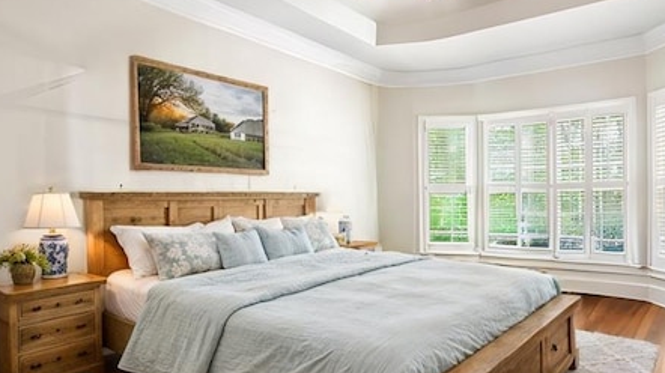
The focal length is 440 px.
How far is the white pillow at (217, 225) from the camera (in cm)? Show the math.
Opposite edges: (204, 227), (232, 222)
Actual size ≈ 23.7 cm
Apparent size = sqrt((232 - 204)^2 + (227 - 222)^2) = 28 px
Distance = focal length * actual size / apparent size = 440 * 23.7 / 28 = 372.4 cm
